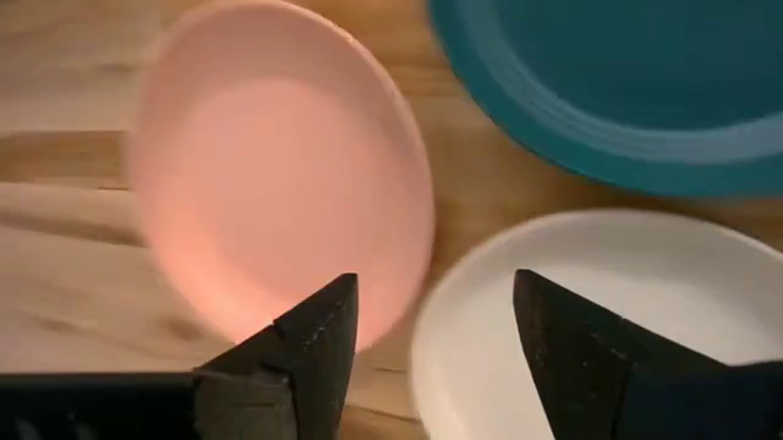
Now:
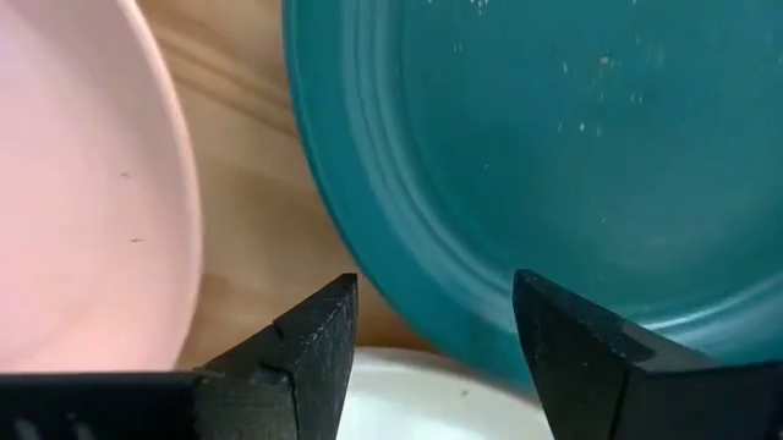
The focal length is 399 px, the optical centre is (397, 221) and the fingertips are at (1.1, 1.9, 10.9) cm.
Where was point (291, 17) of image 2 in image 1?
[432, 22]
